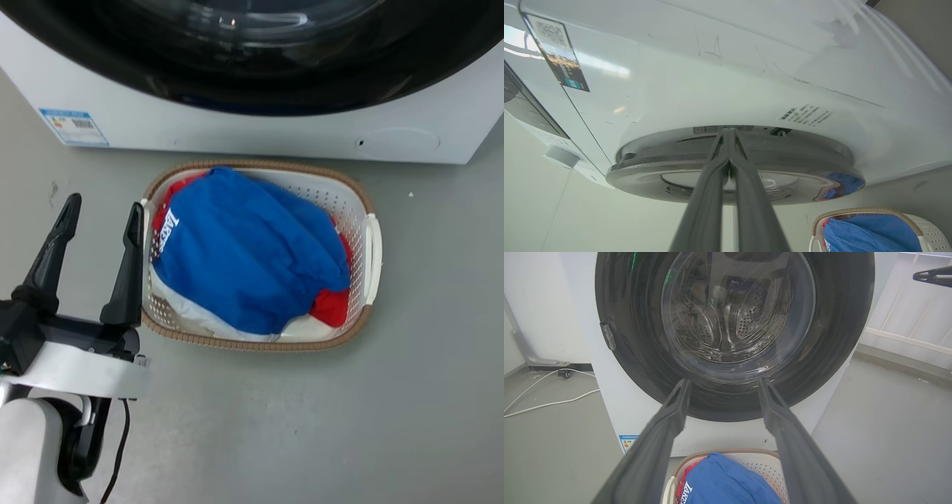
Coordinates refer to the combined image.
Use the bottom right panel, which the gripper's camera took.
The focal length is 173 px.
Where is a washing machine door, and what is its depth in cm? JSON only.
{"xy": [837, 321], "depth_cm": 33.8}
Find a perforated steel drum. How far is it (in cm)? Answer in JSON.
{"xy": [749, 321], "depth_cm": 39.8}
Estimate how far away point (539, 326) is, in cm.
82.7
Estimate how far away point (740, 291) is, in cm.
35.7
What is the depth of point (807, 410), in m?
0.52
